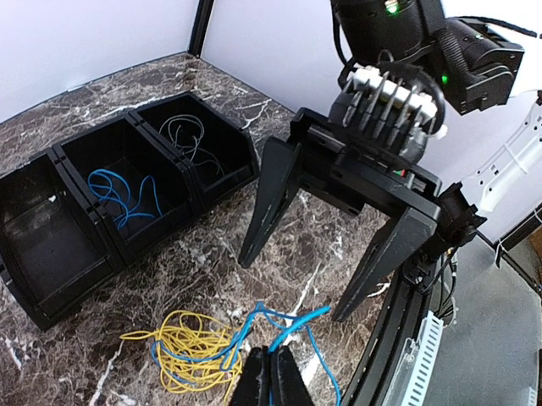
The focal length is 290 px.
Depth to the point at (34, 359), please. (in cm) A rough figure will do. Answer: 21 cm.
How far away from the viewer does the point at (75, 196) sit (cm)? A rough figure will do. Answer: 26 cm.
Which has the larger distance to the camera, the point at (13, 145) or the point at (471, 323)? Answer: The point at (471, 323).
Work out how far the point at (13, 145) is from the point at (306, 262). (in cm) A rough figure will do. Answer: 52 cm.
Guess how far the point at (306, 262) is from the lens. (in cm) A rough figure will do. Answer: 40 cm.
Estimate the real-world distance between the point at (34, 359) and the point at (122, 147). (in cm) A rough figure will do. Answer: 31 cm.
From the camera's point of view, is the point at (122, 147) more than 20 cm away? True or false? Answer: True.
